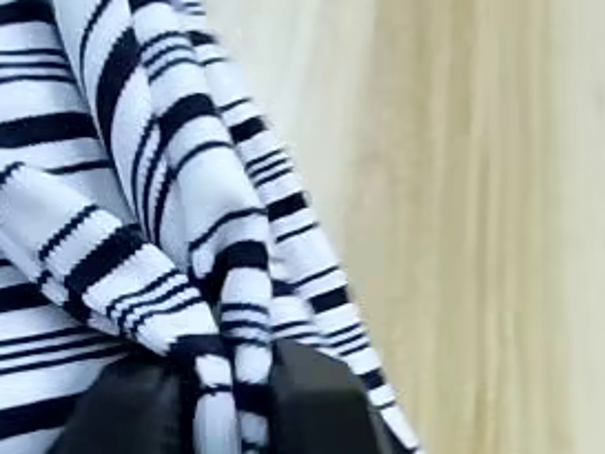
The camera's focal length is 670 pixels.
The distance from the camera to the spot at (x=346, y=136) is 5.9 inches.
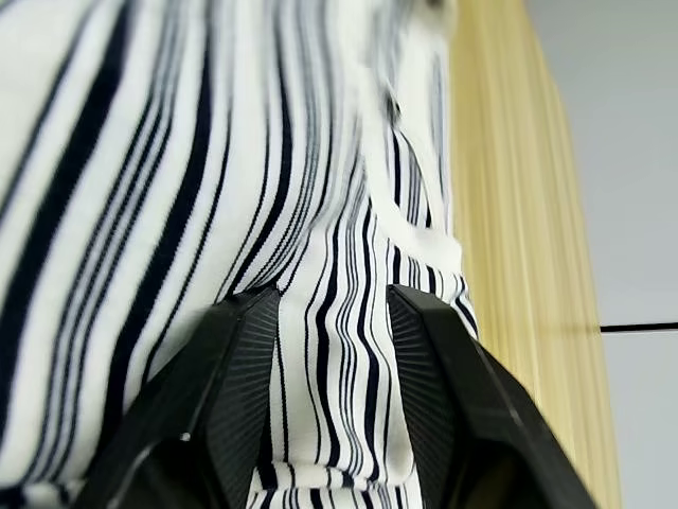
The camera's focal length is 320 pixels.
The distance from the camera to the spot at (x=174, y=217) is 2.9 inches.
